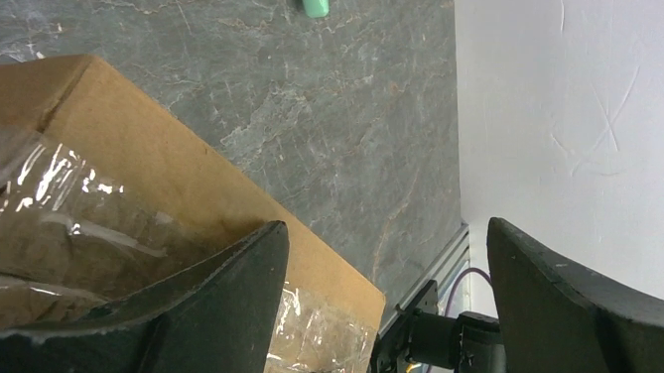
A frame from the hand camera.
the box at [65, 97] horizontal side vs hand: Left
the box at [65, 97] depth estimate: 0.089 metres
